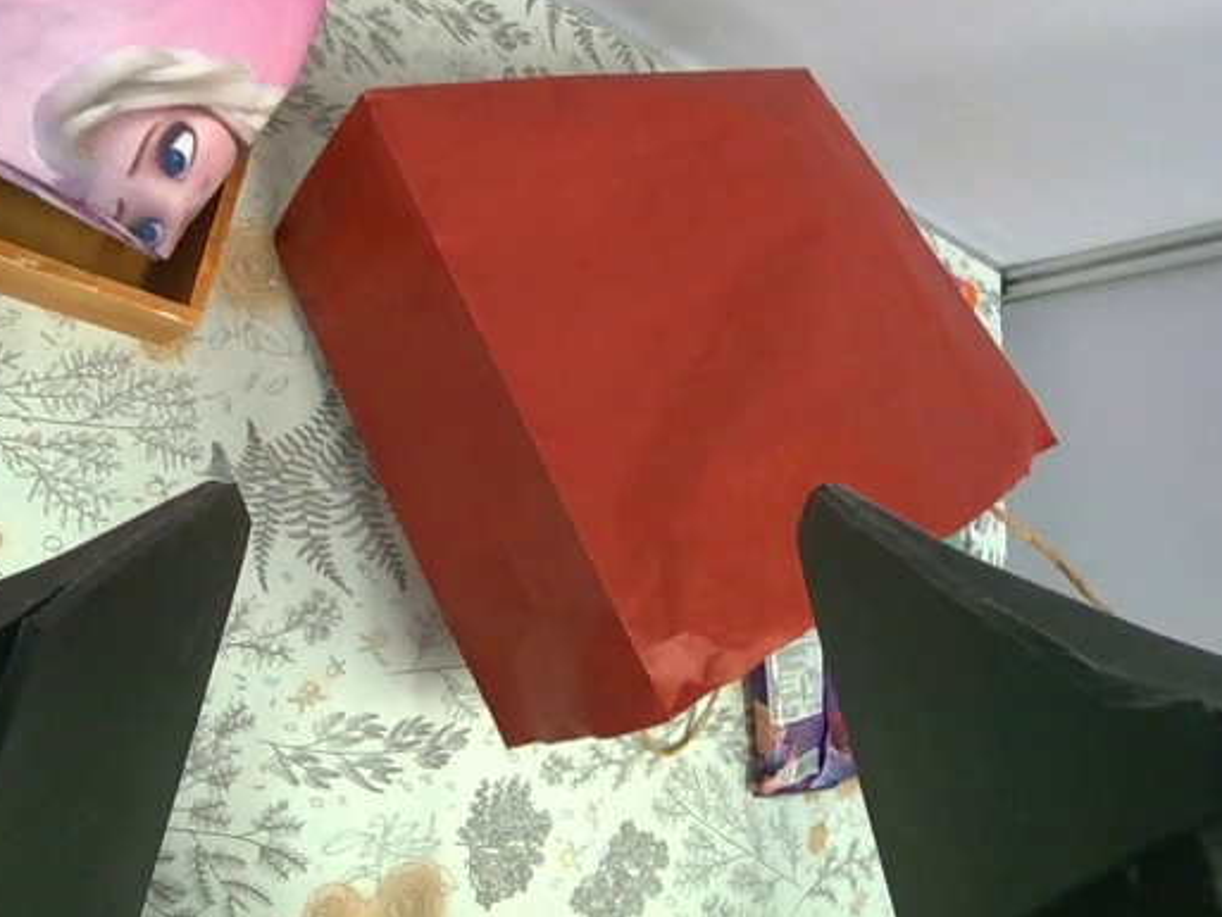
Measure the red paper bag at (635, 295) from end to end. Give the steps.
True size: about 25.1 cm
Edge pixels: (529, 79), (800, 631)
Size in pixels = sqrt((800 - 529)^2 + (631 - 79)^2) = 615 px
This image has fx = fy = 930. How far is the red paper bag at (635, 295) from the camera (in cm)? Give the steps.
Distance = focal length * true size / size in pixels = 930 * 25.1 / 615 = 38.0 cm
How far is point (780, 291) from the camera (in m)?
0.438
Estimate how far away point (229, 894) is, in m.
0.390
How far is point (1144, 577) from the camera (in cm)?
81.3
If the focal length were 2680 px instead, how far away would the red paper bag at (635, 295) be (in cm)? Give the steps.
Distance = focal length * true size / size in pixels = 2680 * 25.1 / 615 = 109.4 cm
